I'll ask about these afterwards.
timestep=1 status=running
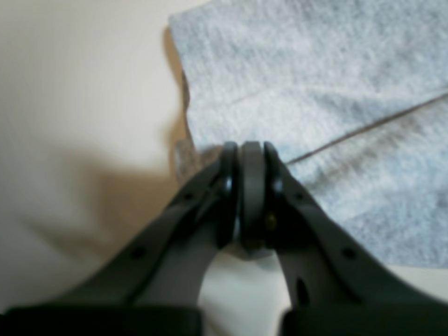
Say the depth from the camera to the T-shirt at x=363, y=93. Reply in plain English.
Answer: The camera sees the T-shirt at x=363, y=93 at a depth of 13.7cm.
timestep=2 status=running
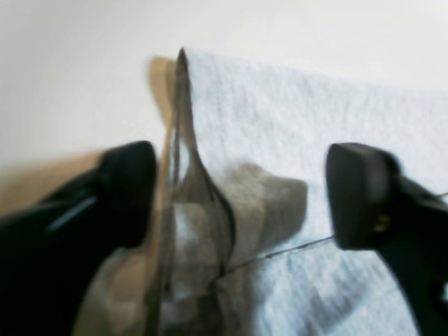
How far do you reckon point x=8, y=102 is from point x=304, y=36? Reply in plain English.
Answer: The distance from point x=8, y=102 to point x=304, y=36 is 14.5cm.
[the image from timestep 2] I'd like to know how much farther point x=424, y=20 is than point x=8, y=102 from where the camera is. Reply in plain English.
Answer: The depth offset of point x=424, y=20 relative to point x=8, y=102 is 6.8cm.
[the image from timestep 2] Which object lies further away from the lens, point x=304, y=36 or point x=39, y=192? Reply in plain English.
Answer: From the camera's viewpoint, the farther of point x=304, y=36 and point x=39, y=192 is point x=304, y=36.
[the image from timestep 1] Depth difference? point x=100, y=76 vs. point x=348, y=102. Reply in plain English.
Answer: Compared with point x=348, y=102, point x=100, y=76 is farther from the lens by 7.9cm.
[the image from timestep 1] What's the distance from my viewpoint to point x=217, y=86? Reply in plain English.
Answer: The depth at point x=217, y=86 is 17.8cm.
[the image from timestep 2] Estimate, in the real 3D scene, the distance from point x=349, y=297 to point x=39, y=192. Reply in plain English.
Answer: The 3D distance between point x=349, y=297 and point x=39, y=192 comes to 14.5cm.
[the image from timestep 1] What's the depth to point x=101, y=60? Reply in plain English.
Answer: From where the picture was taken, point x=101, y=60 is about 21.5cm away.
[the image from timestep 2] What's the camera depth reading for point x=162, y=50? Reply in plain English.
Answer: The z-distance from the camera to point x=162, y=50 is 12.3cm.
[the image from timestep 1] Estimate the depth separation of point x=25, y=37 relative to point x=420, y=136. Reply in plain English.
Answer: From the camera, point x=25, y=37 is more distant than point x=420, y=136 by 12.1cm.
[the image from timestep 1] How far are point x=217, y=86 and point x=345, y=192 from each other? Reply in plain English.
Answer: As the crow flies, point x=217, y=86 to point x=345, y=192 is 10.9cm.
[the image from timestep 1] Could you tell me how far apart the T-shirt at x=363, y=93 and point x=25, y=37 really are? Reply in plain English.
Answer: From the T-shirt at x=363, y=93 to point x=25, y=37 it is 28.8cm.
